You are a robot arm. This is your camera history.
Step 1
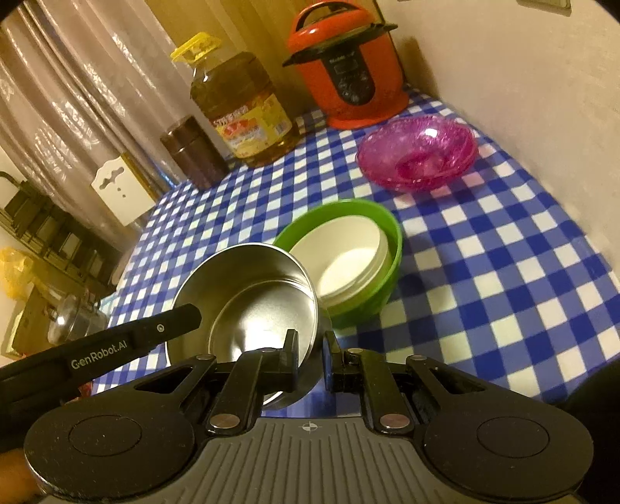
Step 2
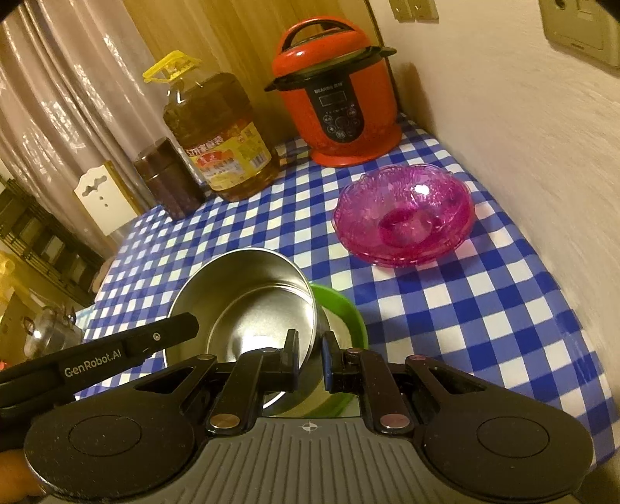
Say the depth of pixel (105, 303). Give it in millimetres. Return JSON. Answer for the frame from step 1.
{"answer_mm": 1226}
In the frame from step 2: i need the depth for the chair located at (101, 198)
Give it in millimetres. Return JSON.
{"answer_mm": 1316}
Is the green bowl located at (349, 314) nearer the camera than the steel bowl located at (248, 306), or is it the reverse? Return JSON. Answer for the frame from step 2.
{"answer": "steel bowl"}
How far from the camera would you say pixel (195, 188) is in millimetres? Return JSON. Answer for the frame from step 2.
{"answer_mm": 673}
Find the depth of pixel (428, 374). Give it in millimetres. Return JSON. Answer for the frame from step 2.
{"answer_mm": 78}
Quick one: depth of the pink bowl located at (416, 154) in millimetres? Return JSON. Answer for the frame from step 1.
{"answer_mm": 417}
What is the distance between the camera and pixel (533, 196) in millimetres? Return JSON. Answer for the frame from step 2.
{"answer_mm": 261}
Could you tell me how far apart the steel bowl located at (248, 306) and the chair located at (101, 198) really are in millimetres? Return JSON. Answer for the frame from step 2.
{"answer_mm": 1654}
